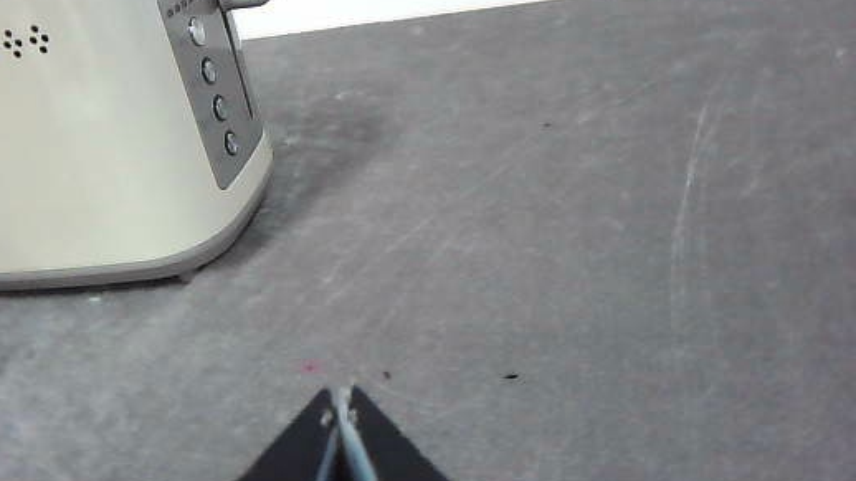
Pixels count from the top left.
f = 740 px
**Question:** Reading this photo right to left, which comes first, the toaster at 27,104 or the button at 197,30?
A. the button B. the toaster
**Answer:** A.

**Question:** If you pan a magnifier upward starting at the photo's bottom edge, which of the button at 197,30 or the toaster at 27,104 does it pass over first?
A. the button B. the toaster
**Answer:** B.

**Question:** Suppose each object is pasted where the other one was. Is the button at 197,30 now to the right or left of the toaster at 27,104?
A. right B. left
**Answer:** B.

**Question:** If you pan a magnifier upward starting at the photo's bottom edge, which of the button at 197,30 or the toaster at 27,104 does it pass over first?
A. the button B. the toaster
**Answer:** B.

